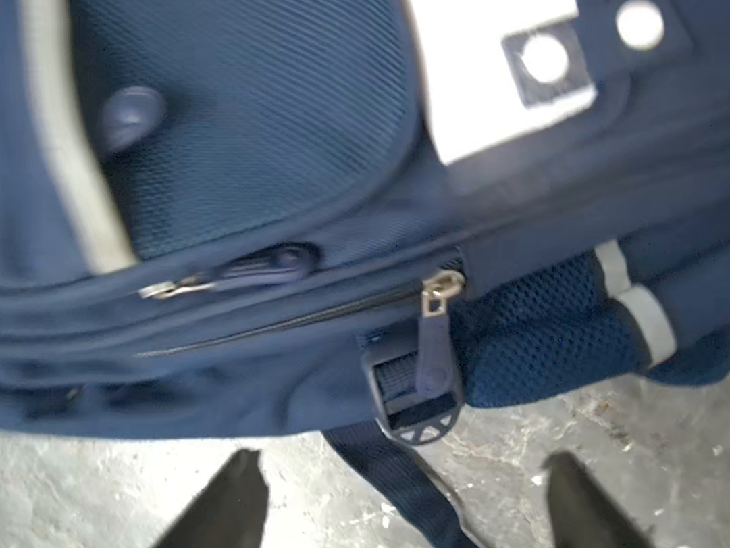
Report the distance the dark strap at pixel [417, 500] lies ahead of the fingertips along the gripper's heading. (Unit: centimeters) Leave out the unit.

8.0

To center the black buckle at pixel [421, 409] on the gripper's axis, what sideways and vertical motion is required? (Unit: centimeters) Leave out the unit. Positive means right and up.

(0.1, -4.5)

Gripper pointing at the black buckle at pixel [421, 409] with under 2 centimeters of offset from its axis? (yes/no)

no

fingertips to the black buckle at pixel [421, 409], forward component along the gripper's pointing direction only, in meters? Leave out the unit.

0.055

